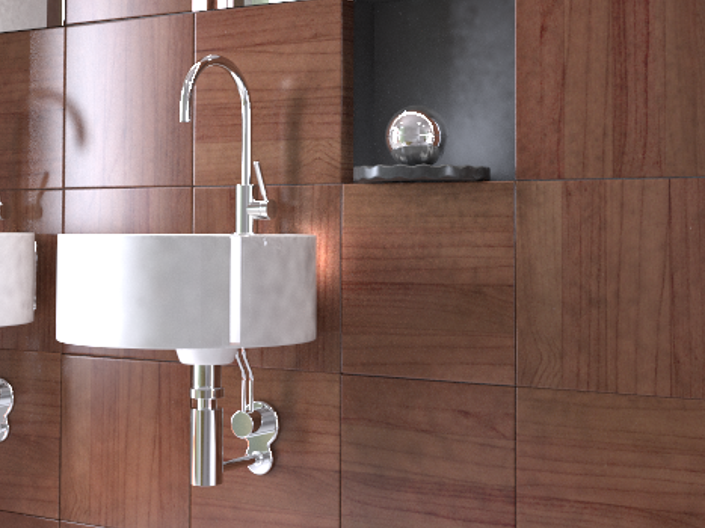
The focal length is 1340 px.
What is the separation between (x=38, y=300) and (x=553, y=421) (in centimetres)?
108

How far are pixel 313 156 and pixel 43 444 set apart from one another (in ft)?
2.70

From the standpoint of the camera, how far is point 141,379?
2479 mm

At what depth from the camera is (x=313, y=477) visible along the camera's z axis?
2.29 metres

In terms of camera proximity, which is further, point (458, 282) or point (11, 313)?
point (11, 313)

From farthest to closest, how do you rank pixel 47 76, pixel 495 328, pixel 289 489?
pixel 47 76
pixel 289 489
pixel 495 328

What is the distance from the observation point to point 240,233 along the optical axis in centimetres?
227

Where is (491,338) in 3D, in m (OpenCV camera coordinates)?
(0.22, 0.12, 2.11)

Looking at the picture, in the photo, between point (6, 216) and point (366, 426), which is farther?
point (6, 216)

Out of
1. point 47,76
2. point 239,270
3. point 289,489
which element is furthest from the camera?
point 47,76

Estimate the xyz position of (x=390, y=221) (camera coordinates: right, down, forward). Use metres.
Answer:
(0.06, -0.07, 2.20)

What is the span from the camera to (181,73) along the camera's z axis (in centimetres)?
242

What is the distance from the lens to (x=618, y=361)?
2.00 m

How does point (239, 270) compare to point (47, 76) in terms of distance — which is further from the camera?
point (47, 76)

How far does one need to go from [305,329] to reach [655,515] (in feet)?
1.91

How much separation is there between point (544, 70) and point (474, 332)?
0.42 meters

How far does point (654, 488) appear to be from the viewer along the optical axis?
198cm

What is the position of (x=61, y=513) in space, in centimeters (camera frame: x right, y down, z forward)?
(-56, 48, 259)

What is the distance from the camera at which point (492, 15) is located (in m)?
2.22

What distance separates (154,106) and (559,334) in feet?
2.89

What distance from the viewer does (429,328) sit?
7.11ft

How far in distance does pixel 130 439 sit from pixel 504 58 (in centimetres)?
98

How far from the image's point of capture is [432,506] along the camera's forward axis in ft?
7.12
